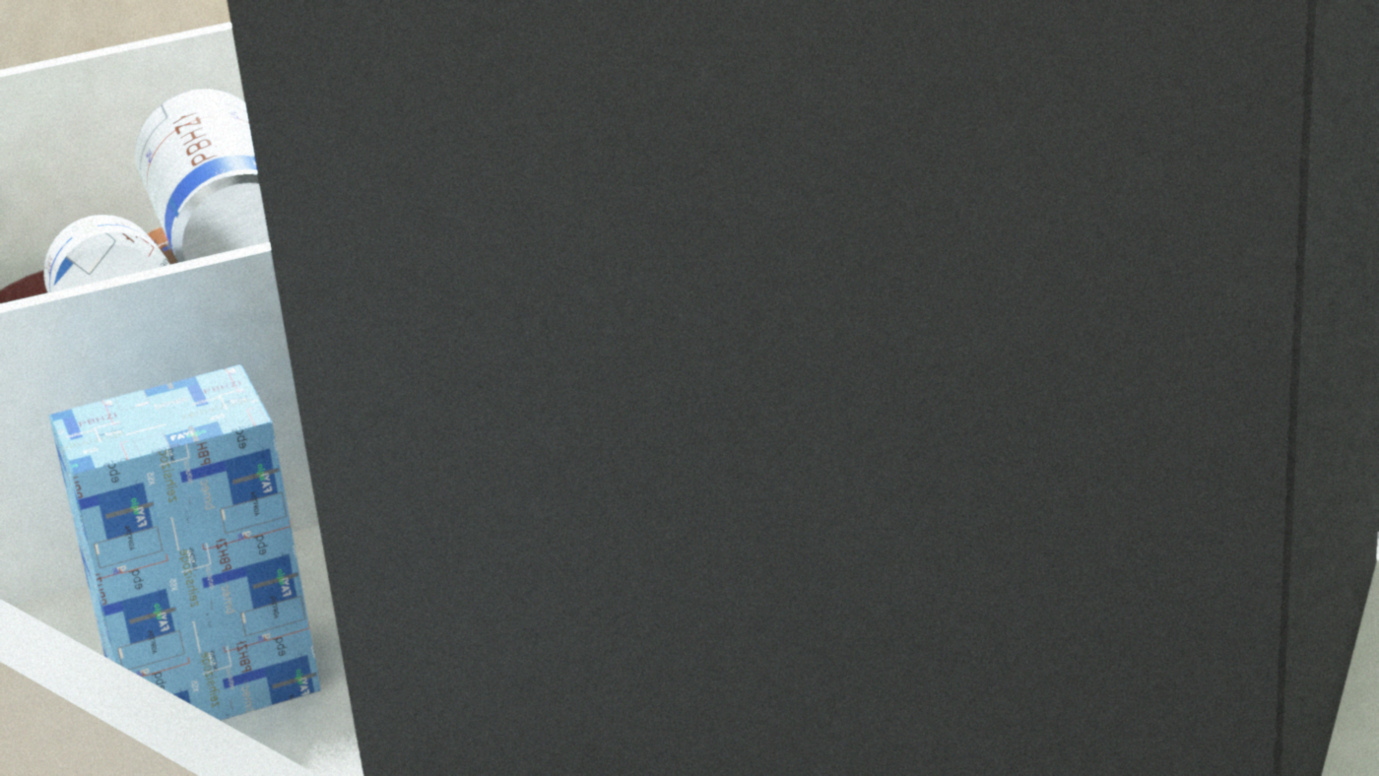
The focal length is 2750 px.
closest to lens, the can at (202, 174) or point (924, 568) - point (924, 568)
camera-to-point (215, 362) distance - 1421 mm
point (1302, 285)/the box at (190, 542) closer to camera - point (1302, 285)
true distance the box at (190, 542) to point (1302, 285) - 562 mm
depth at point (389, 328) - 1132 mm
